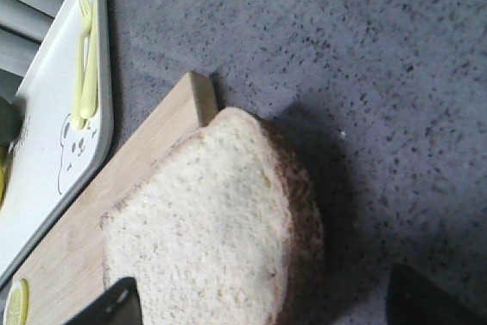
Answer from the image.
In this frame, does nudging the gripper right put more distance between it and the white tray at pixel <53, 159>? (Y/N)
Answer:
Y
The gripper won't move. Which way, right or left in this image, does the bread have to travel to get in line with it?
Answer:
right
Is the white tray at pixel <53, 159> at a larger or smaller distance from the camera than the bread? Say farther or closer.
Answer:
farther
Picture-wise, is the white tray at pixel <53, 159> up or down from the bread?
Answer:
up
